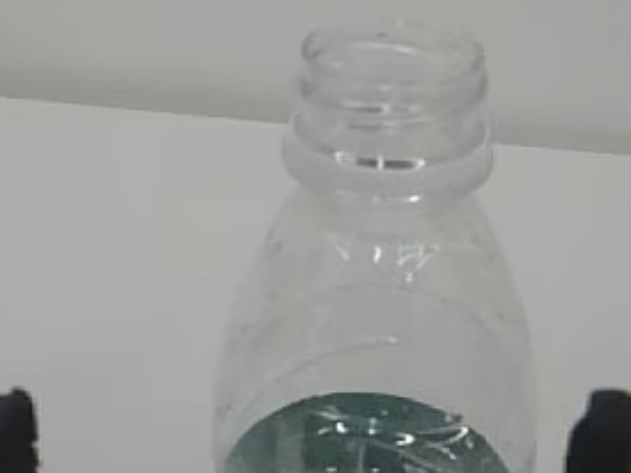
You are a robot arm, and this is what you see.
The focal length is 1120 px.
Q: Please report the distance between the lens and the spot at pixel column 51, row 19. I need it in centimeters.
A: It's about 51.0 centimeters away.
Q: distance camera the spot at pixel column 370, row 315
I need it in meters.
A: 0.168 meters, roughly.
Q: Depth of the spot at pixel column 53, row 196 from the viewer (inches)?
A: 17.6 inches from the camera.
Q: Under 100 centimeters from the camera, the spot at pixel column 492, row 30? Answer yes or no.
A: yes
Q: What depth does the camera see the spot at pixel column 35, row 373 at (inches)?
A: The depth is 14.1 inches.
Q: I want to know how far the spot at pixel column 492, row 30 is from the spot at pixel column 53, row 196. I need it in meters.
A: Approximately 0.196 meters.
